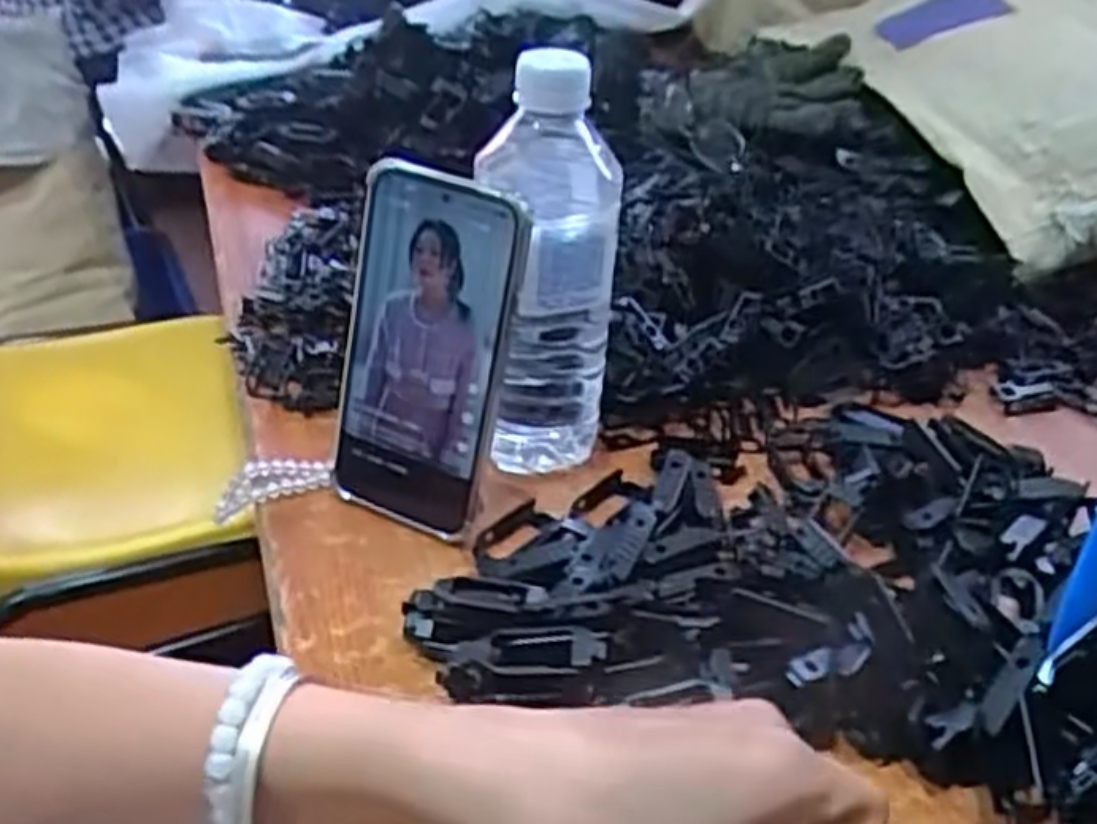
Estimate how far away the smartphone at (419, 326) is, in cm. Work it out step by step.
Edges: (453, 174), (410, 527)
True span across the view ≈ 16.9 cm
Span in pixels = √((453 − 410)² + (527 − 174)²) = 356 px
Focal length ≈ 1040 px
Distance = focal length × true span / span in pixels = 1040 × 16.9 / 356 = 49.4 cm
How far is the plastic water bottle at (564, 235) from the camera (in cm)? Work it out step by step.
Edges: (538, 48), (569, 468)
True span across the view ≈ 20.6 cm
Span in pixels = √((569 − 538)² + (468 − 48)²) = 421 px
Distance = focal length × true span / span in pixels = 1040 × 20.6 / 421 = 50.9 cm
